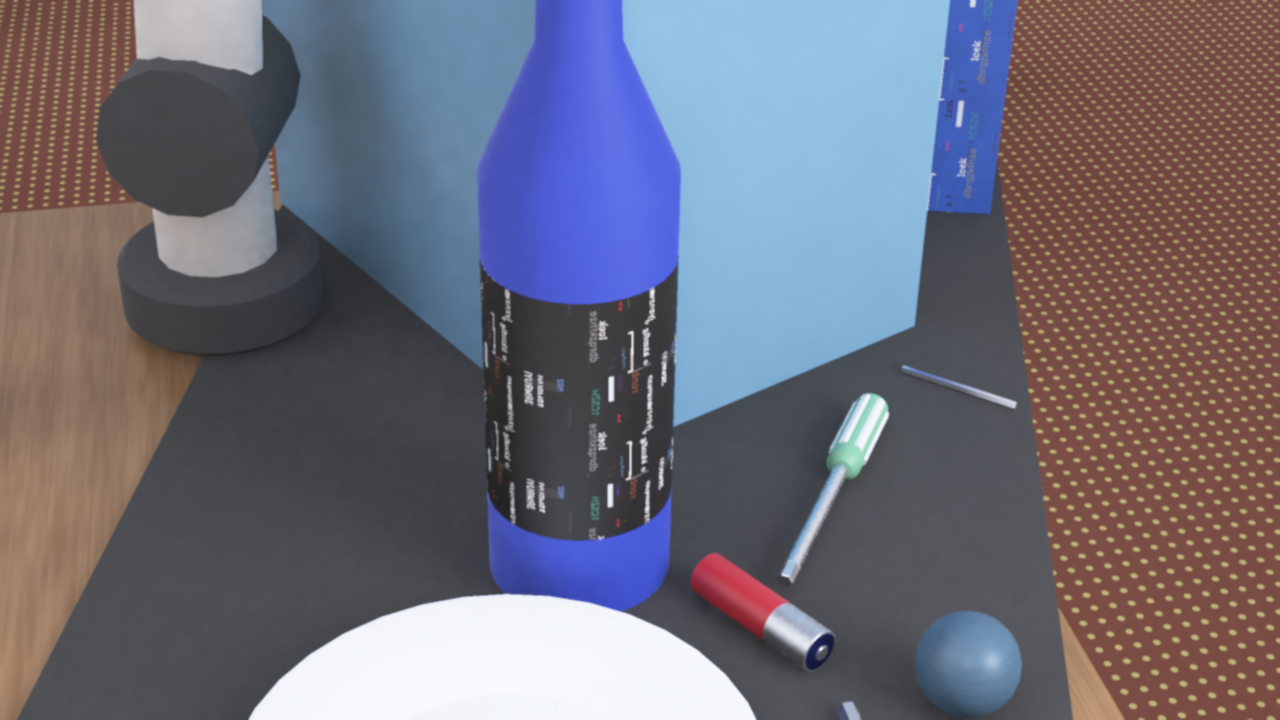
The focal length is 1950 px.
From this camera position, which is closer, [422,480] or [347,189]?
[422,480]

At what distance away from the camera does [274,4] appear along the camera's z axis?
1011mm

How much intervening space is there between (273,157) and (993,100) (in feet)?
6.479

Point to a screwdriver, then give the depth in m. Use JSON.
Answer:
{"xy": [841, 468], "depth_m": 0.866}

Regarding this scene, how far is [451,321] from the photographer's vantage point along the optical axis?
961mm

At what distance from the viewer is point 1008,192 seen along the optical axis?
2.823 metres

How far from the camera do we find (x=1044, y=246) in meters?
2.692

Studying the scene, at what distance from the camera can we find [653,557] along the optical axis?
0.799 meters

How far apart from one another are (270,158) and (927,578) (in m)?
2.194

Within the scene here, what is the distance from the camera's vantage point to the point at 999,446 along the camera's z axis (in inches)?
35.51

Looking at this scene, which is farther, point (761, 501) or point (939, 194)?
point (939, 194)

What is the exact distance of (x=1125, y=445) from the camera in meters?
2.297

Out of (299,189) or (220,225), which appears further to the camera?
(299,189)

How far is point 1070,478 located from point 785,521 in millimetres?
1455

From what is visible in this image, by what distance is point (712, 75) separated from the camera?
0.824m

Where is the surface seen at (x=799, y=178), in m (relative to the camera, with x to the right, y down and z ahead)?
(0.072, -0.082, 0.886)

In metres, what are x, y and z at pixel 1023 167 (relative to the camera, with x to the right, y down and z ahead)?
(0.568, -0.285, 2.890)

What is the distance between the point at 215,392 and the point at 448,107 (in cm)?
17.8
